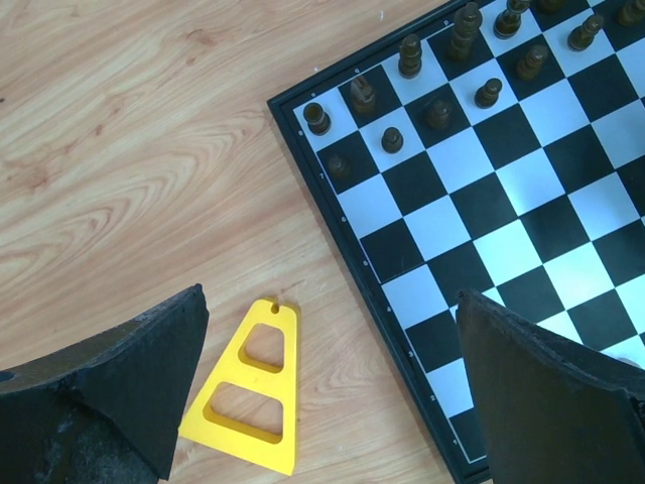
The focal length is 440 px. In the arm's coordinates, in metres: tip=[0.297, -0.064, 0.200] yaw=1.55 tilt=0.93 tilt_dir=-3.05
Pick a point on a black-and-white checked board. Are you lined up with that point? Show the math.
Black-and-white checked board: pixel (568, 204)
Going straight down, the gripper lands at: (365, 276)
Error right in the image ≈ 0.139 m
Error up in the image ≈ 0.052 m
Image right, in the arm's axes = (cos(yaw), sin(yaw)) = (cos(1.55), sin(1.55)) = (0.021, 1.000)
Image up, in the arm's axes = (-sin(yaw), cos(yaw)) = (-1.000, 0.021)
Move = error right · image right + error up · image up = 0.139 · (0.021, 1.000) + 0.052 · (-1.000, 0.021) = (-0.049, 0.140) m
Target = tip + move = (0.297, -0.064) + (-0.049, 0.140) = (0.248, 0.076) m
Distance to move = √((-0.049)² + 0.140²) = 0.148 m
Lined up (within 0.02 m)? 0.148 ≥ 0.02, so no
